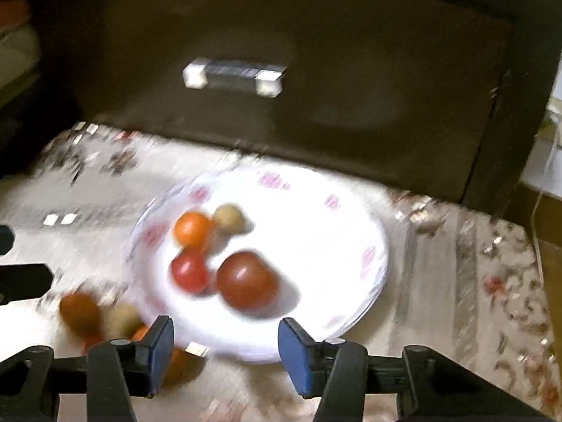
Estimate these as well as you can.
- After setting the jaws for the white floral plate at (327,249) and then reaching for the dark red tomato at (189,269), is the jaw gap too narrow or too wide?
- Too wide
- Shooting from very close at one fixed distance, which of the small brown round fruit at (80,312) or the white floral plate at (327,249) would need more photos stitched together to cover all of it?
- The white floral plate
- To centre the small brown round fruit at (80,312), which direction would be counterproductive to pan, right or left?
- Right
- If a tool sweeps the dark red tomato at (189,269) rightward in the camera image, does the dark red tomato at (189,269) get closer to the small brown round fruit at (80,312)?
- No
